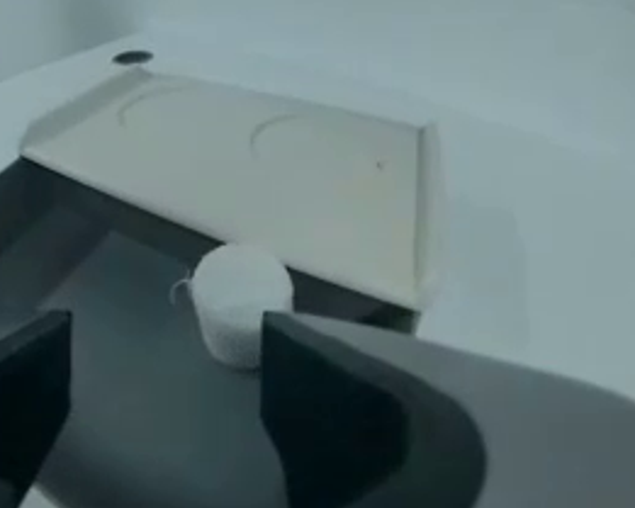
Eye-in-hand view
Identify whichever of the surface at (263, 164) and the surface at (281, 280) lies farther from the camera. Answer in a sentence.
The surface at (263, 164), it's more distant.
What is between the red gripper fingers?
The gripper fingers are black rather than red, and a white, roughly cylindrical object is seen between them.
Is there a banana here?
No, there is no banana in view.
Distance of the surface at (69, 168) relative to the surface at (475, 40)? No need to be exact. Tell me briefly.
About 42 cm apart.
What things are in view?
A white roll-like object with a loose strand, a cream panel with raised edges, a dark grey surface, a white surface with a dark round spot, and the gripper's dark fingers.
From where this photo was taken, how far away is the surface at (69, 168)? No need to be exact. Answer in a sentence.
Its depth is about 16 cm.
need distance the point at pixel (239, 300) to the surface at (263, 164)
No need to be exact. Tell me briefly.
About 8 cm, straight-line.
